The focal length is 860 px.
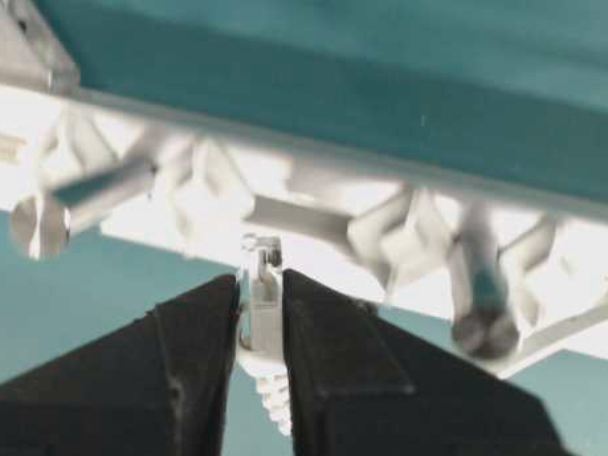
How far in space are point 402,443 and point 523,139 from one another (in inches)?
6.03

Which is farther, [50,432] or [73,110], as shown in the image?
[73,110]

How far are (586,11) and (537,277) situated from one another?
6.9 centimetres

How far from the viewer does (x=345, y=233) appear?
0.203 meters

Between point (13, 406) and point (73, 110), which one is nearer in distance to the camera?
point (13, 406)

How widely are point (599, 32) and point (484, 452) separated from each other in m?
0.160

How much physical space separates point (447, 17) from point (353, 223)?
6.0 centimetres

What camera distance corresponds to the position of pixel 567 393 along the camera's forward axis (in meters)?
0.233

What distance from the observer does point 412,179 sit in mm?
197

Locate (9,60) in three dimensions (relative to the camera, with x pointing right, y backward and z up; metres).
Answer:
(-0.072, -0.209, 0.041)

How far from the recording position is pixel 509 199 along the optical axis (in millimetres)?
195

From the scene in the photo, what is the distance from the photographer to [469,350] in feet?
0.484

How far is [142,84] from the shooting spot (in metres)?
0.232

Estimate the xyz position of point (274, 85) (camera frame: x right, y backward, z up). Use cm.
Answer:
(-0.8, -22.7, 3.7)

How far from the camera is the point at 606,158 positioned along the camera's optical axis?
0.219 m

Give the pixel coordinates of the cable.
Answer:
(262, 312)

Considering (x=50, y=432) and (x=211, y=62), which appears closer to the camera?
(x=50, y=432)

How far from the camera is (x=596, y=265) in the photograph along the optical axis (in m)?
0.191
